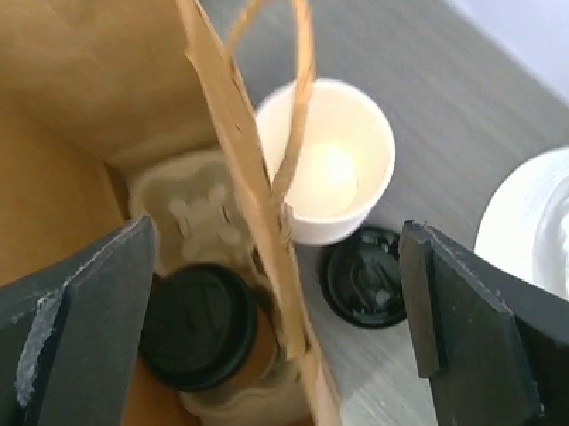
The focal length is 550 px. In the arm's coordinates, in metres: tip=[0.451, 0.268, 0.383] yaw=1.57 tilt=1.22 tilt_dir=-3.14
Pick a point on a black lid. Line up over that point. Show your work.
Black lid: pixel (199, 327)
Where the gripper would land: (286, 328)
Gap right in the picture ≈ -0.058 m
Gap up in the picture ≈ -0.009 m
Picture right, in the arm's axes = (cos(yaw), sin(yaw)) = (cos(1.57), sin(1.57)) = (0.001, 1.000)
Picture up, in the arm's axes = (-sin(yaw), cos(yaw)) = (-1.000, 0.001)
Move = gap right * picture right + gap up * picture up = -0.058 * (0.001, 1.000) + (-0.009) * (-1.000, 0.001) = (0.009, -0.058) m
Goal = tip + move = (0.451, 0.268) + (0.009, -0.058) = (0.460, 0.210) m
Length of the move = sqrt(0.009^2 + (-0.058)^2) = 0.059 m
Lined up to begin with (within 0.02 m)? 0.059 >= 0.02, so no
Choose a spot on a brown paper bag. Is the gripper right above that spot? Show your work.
Brown paper bag: pixel (55, 78)
Where the gripper would land: (286, 328)
Gap right in the picture ≈ -0.137 m
Gap up in the picture ≈ 0.126 m
Picture right, in the arm's axes = (cos(yaw), sin(yaw)) = (cos(1.57), sin(1.57)) = (0.001, 1.000)
Picture up, in the arm's axes = (-sin(yaw), cos(yaw)) = (-1.000, 0.001)
Move = gap right * picture right + gap up * picture up = -0.137 * (0.001, 1.000) + 0.126 * (-1.000, 0.001) = (-0.126, -0.137) m
Goal = tip + move = (0.451, 0.268) + (-0.126, -0.137) = (0.325, 0.131) m
Length of the move = sqrt((-0.126)^2 + (-0.137)^2) = 0.186 m
Lined up (within 0.02 m)? 0.186 >= 0.02, so no
